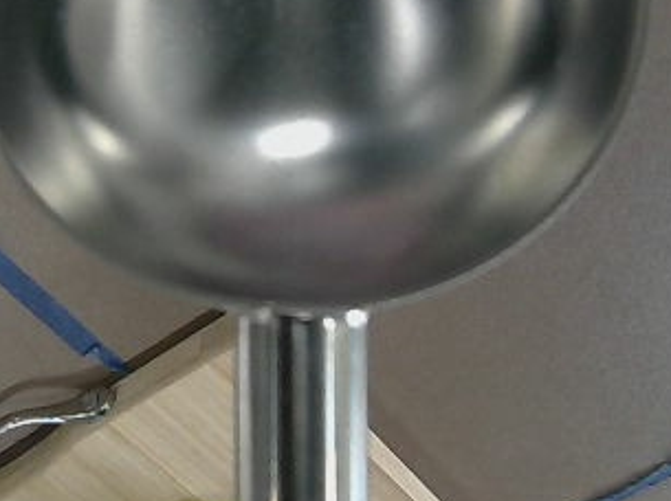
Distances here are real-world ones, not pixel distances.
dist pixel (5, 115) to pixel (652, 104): 0.266 m.
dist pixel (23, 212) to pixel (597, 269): 0.202 m.
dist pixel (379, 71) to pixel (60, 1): 0.034 m.
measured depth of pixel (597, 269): 0.377 m.
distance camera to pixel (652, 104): 0.340 m.
